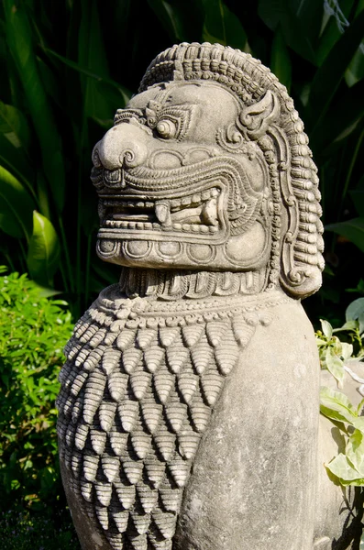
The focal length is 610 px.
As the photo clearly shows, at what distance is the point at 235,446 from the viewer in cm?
132

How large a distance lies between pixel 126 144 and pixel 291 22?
228 centimetres

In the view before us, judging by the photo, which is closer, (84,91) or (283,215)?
(283,215)

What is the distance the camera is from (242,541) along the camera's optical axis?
4.39 feet

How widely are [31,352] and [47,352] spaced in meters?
0.07

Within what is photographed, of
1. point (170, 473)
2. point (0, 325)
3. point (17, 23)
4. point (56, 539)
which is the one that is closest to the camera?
point (170, 473)

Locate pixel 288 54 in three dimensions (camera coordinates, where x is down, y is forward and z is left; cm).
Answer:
(-122, 338, -59)

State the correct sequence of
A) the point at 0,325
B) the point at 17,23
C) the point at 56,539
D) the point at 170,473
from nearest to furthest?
the point at 170,473 < the point at 56,539 < the point at 0,325 < the point at 17,23

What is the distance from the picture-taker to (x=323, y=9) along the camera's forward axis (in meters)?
3.51

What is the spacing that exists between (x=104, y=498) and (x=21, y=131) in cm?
276

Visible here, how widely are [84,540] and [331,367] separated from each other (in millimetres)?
813

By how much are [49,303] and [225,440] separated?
184 cm

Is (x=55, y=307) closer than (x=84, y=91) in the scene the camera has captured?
Yes

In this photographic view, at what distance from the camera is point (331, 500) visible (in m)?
1.53

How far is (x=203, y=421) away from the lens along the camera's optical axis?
131 centimetres

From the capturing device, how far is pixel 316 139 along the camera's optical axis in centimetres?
335

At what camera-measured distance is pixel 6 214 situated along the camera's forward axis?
12.1ft

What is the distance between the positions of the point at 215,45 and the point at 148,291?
614 mm

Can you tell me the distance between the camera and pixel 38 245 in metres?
3.48

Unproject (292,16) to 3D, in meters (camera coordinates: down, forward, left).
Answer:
(-1.38, 3.27, -0.59)

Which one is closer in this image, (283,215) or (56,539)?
(283,215)

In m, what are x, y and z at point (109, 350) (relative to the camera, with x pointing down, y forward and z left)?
(0.17, 1.40, 0.17)

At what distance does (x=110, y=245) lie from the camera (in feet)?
4.63
